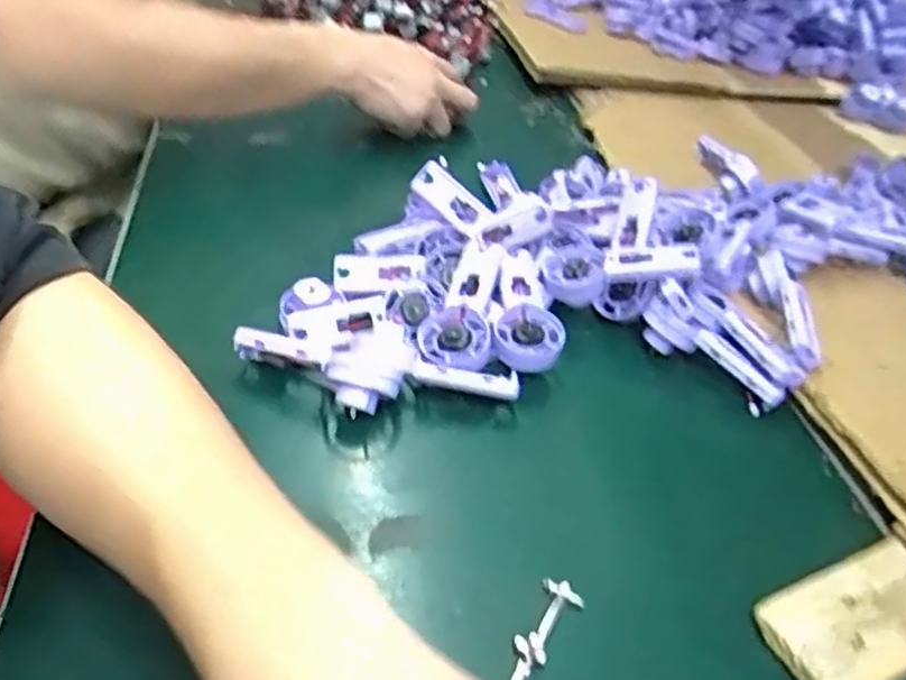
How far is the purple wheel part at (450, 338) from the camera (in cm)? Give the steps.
Edge pixels: (415, 338), (492, 338)
True span ≈ 4.3 cm
Span in pixels = 492 - 415 = 77 px
Focal length ≈ 750 px
Depth = focal length · true span / span in pixels = 750 · 4.3 / 77 = 41.9 cm
